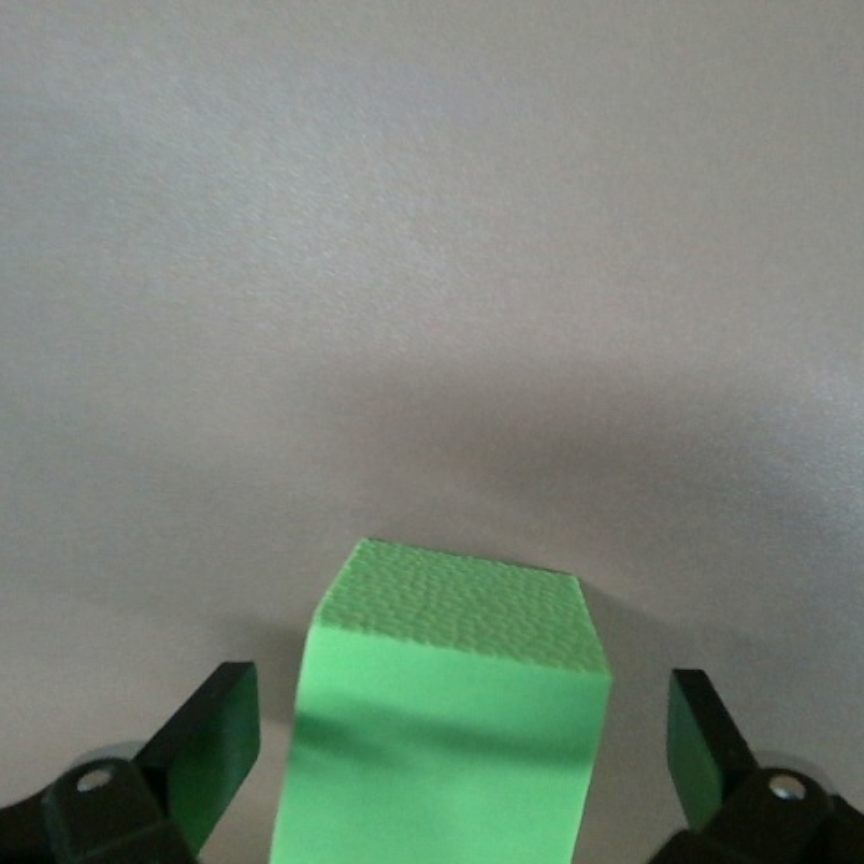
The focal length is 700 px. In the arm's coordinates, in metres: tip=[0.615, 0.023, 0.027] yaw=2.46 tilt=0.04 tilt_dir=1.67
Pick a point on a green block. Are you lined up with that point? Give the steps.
Green block: at (456, 679)
Where the gripper would land: (464, 703)
Gap right in the picture ≈ 0.000 m
Gap up in the picture ≈ 0.018 m
Picture right, in the arm's axes = (cos(yaw), sin(yaw)) = (cos(2.46), sin(2.46)) = (-0.777, 0.630)
Picture up, in the arm's axes = (-sin(yaw), cos(yaw)) = (-0.630, -0.777)
Move = gap right · picture right + gap up · picture up = 0.000 · (-0.777, 0.630) + 0.018 · (-0.630, -0.777) = (-0.011, -0.014) m
New position = tip + move = (0.615, 0.023) + (-0.011, -0.014) = (0.604, 0.009) m
Length of the move = √((-0.011)² + (-0.014)²) = 0.018 m
Lined up (within 0.02 m)? 0.018 < 0.02, so yes
